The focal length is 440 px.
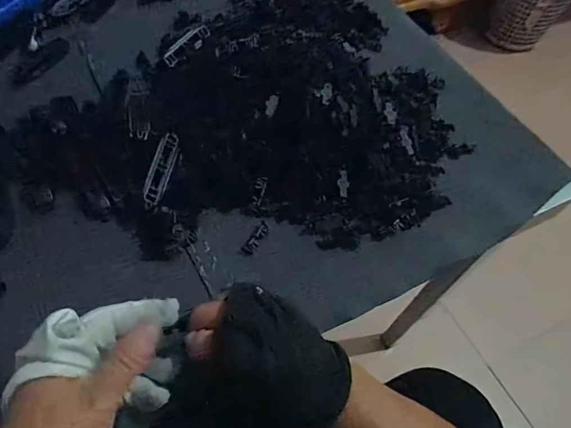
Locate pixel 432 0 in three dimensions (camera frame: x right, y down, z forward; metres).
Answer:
(0.446, -0.649, 1.437)

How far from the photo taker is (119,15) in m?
0.59

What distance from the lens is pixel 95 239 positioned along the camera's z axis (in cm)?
40.2

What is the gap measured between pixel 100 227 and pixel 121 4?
356mm

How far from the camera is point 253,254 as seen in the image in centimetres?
40.7

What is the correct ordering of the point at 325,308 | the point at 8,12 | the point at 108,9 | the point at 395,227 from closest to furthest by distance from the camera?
the point at 325,308
the point at 395,227
the point at 8,12
the point at 108,9

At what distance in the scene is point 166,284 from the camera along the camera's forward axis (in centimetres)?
38.9

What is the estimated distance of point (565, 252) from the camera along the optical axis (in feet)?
2.12

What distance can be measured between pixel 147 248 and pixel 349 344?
63.5cm

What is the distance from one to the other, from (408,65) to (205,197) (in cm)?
31.3

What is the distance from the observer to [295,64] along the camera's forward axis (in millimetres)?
473

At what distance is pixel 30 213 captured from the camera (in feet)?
1.32

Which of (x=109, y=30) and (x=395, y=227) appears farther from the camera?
(x=109, y=30)

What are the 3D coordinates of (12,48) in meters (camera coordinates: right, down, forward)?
(-0.321, -0.193, 0.511)

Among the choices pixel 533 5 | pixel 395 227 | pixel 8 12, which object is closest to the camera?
pixel 395 227

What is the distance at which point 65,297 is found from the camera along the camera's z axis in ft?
1.24

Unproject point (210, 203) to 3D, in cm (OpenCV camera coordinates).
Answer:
(-7.3, -0.9, 42.8)

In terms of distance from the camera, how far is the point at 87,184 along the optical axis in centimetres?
42.2

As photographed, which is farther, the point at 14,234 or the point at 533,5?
the point at 533,5

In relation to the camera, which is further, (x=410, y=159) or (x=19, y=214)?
(x=410, y=159)

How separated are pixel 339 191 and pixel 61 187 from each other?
0.27 metres

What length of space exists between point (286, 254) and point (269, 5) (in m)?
0.34

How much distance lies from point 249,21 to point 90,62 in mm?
201
